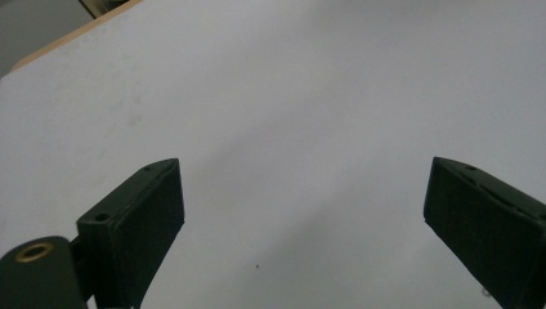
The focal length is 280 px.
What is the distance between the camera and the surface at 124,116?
23.6 cm

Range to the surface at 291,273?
14.5 cm

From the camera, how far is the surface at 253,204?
17.0 cm

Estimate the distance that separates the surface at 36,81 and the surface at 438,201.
37.9 cm

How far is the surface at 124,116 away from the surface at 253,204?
14.6 cm

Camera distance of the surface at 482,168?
15.0 cm

